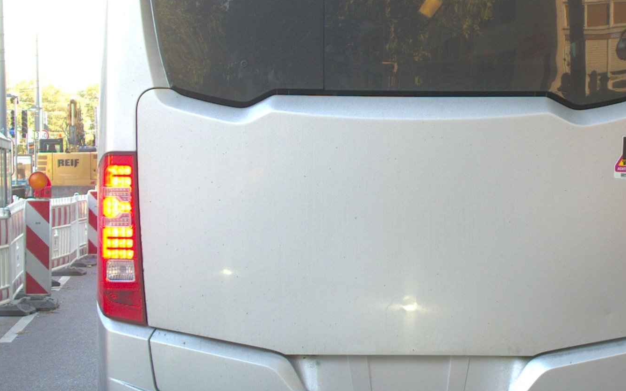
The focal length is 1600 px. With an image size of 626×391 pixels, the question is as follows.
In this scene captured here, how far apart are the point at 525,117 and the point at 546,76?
0.61 feet

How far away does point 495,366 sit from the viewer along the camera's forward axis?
20.6 ft

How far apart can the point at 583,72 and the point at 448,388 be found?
134 cm

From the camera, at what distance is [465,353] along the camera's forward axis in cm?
631

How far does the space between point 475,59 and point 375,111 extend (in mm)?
440

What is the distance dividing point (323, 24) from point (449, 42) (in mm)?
500

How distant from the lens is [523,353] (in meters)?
6.29

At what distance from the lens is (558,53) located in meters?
6.28

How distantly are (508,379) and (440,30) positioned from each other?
1.39 m

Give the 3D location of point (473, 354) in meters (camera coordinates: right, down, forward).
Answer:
(0.63, 0.62, 6.26)

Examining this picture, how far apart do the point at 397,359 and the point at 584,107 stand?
1236 mm

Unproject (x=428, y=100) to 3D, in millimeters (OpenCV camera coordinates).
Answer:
(454, -372, 6281)

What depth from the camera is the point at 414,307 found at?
6.25 metres

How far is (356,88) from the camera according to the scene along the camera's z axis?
627 centimetres

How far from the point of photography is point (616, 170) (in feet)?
20.6

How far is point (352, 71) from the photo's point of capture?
6.27m

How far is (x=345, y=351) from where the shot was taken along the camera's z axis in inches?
247

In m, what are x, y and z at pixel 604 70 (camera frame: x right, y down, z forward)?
(1.14, -0.48, 6.22)
